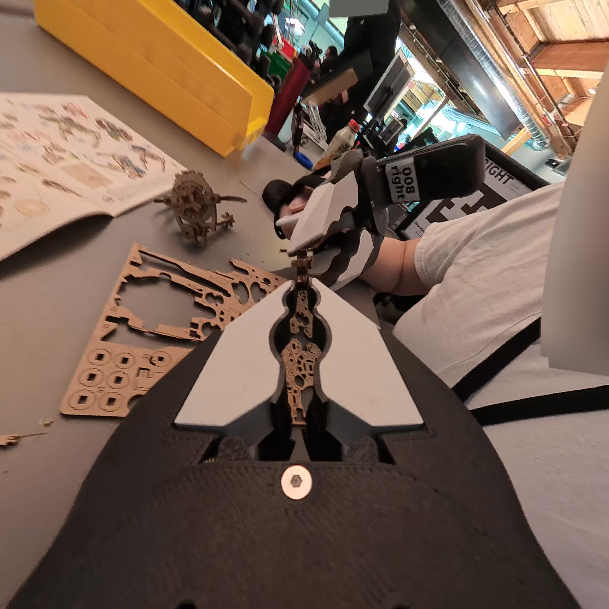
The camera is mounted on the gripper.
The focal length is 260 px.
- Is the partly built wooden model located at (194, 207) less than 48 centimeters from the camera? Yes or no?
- yes
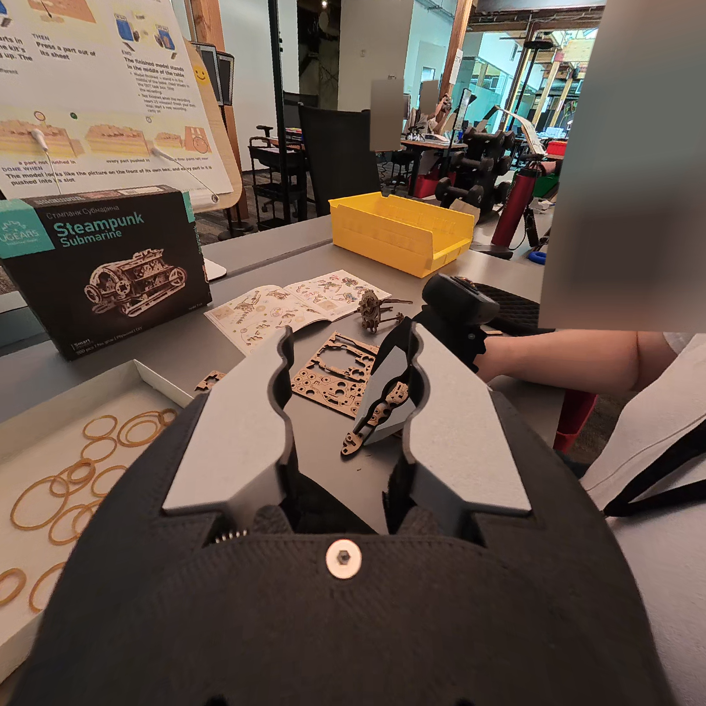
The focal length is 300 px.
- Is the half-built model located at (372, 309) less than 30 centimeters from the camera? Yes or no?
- no
